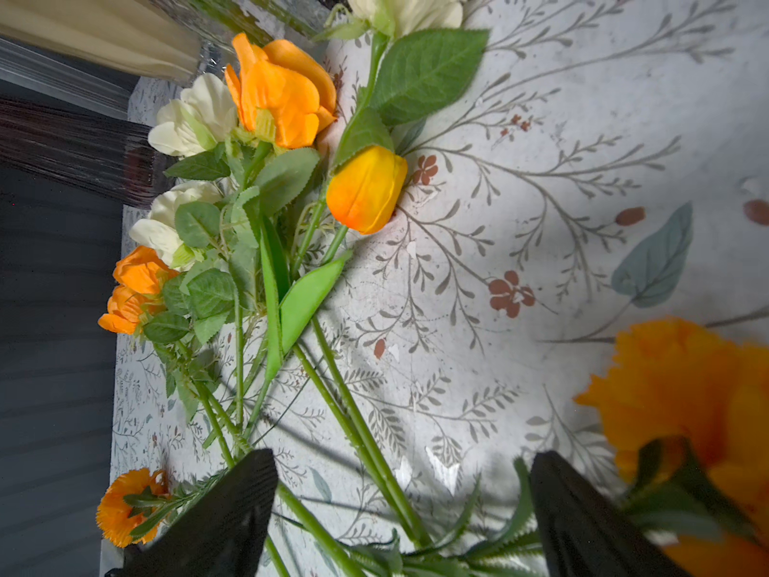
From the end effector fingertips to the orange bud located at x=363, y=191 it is eleven centimetres.
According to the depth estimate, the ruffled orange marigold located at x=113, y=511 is thirty-three centimetres from the camera.
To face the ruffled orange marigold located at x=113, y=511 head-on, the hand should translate thirty centimetres left and twenty-six centimetres down.
